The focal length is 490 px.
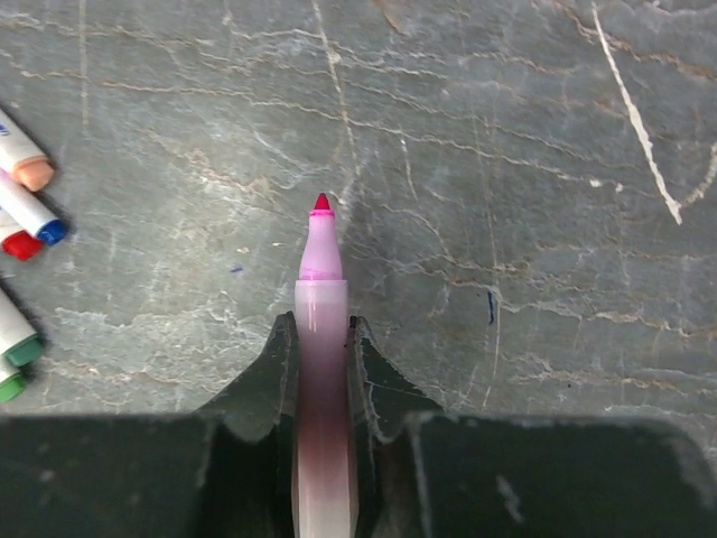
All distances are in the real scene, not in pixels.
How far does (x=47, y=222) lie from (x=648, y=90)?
0.196 meters

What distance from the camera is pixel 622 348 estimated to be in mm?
160

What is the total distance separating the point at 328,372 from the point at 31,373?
0.131 metres

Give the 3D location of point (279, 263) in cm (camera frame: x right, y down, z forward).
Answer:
(-2.7, -0.2, 16.4)

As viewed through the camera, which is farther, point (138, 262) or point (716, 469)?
point (138, 262)

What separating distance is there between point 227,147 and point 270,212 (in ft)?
0.083

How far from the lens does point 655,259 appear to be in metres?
0.154

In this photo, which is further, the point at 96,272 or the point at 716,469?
the point at 96,272

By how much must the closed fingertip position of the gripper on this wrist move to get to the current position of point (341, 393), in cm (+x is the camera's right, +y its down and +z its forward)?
(0.5, 1.5, -2.3)

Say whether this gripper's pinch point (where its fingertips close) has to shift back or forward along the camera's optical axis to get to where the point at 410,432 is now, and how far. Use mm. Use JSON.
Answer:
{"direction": "back", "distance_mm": 108}

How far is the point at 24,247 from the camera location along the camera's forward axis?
16.2cm

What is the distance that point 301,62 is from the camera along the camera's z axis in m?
0.151

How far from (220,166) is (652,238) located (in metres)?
0.139

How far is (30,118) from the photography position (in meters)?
0.161

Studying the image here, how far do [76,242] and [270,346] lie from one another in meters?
0.102

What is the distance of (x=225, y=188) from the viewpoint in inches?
6.32

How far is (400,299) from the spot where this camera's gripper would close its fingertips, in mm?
28

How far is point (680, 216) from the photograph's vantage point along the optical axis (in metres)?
0.151

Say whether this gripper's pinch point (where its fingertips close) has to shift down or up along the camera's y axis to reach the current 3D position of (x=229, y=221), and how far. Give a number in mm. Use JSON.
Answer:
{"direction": "up", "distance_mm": 33}

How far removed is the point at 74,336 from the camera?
17.6cm

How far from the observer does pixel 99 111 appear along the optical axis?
15.9 centimetres

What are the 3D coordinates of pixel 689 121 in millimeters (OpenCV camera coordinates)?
(96, -43, 146)

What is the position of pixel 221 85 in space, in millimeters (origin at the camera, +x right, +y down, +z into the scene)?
(-45, -59, 154)

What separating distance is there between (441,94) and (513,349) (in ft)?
0.279
